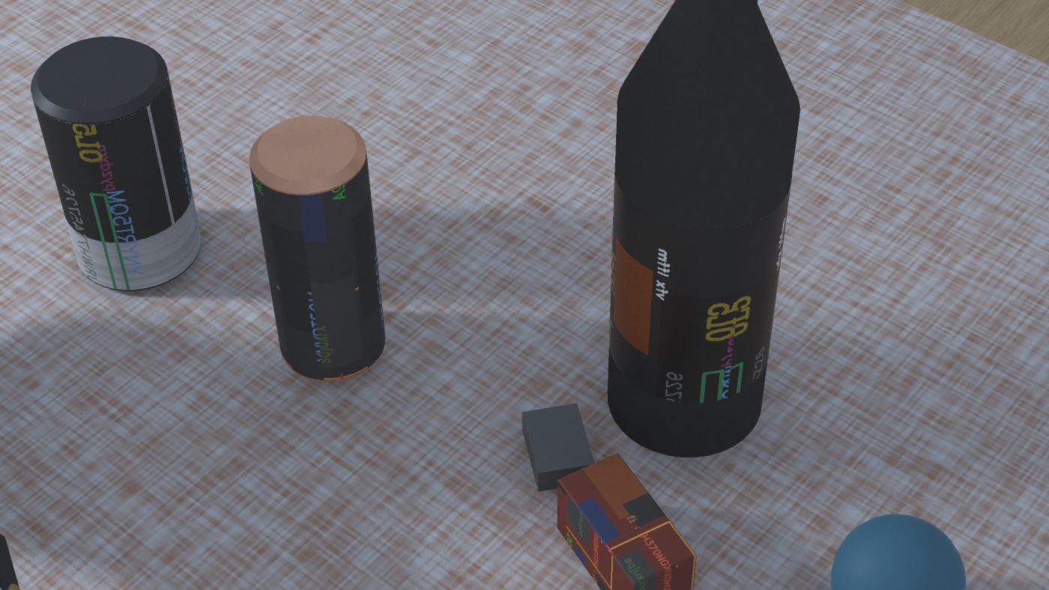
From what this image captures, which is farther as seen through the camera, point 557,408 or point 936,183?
point 936,183

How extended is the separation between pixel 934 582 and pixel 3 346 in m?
0.475

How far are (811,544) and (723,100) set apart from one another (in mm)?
225

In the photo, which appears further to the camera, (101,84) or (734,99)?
(101,84)

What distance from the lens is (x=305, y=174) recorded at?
77.7 centimetres

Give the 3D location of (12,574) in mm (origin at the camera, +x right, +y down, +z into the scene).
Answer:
(-199, 109, 679)

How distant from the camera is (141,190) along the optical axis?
866 mm

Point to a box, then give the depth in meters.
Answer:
[622,530], 0.758 meters

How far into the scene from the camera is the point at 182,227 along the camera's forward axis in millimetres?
903

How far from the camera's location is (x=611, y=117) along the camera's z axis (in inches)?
39.76

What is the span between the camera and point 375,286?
0.843 meters

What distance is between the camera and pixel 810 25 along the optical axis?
1.069m

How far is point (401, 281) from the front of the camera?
919 millimetres

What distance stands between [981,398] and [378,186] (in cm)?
34.5

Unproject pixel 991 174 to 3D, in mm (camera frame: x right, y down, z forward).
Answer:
(260, -67, 972)

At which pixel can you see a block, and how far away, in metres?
(555, 443), 0.823 metres

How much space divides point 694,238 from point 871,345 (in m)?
0.191

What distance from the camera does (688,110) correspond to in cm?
69.4

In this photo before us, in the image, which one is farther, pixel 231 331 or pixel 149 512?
pixel 231 331
